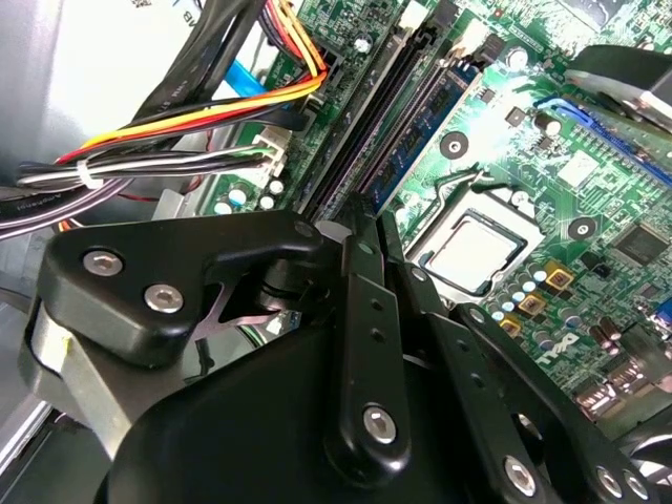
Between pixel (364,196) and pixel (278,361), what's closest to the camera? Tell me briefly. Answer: Going with pixel (278,361).
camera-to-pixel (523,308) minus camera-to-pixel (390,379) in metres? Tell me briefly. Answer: My estimate is 0.131 m.
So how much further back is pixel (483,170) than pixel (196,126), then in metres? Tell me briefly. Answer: By about 0.054 m.
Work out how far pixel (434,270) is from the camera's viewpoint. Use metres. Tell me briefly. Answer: It's 0.201 m away.
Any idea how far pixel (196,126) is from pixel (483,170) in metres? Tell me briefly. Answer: Best guess: 0.118 m.
